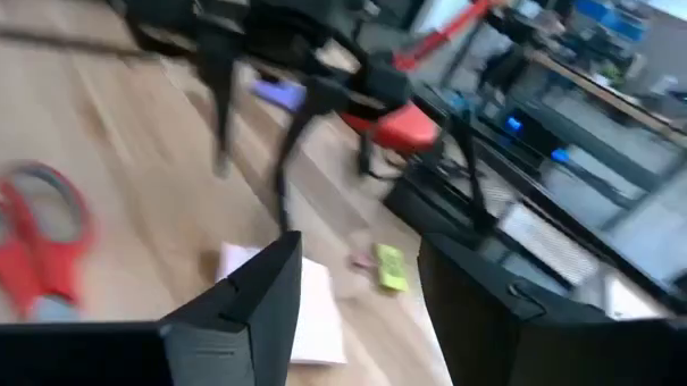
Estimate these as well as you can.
Query: How far left or right of the fingertips is the red-handled scissors at (26, 257)? [cm] Reply in plain English.
Result: The side-to-side move that centers the gripper on the red-handled scissors at (26, 257) is 17.0 centimetres to the left.
Query: how much further does the gripper need to advance to be level with the red-handled scissors at (26, 257)
[cm] Reply in plain English.
Result: Only counting the approach direction, the red-handled scissors at (26, 257) is forward of the fingertip plane by 6.8 centimetres.
Query: Camera frame question: should the TCP go up or down to point at the red-handled scissors at (26, 257)? Reply in plain English.
Result: To point straight at the red-handled scissors at (26, 257), the robot's hand shifts in its camera picture down.
